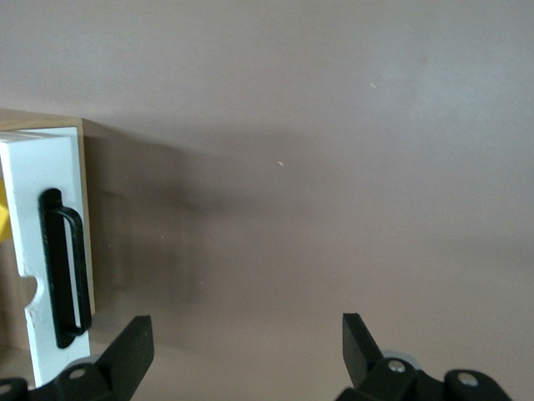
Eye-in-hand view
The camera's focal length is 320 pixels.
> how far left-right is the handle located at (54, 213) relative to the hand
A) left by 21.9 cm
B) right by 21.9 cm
A) left by 21.9 cm
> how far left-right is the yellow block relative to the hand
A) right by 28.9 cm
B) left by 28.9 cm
B) left by 28.9 cm
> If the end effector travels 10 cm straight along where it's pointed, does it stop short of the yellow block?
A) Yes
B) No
A) Yes
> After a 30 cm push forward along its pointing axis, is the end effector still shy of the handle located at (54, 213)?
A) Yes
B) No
B) No
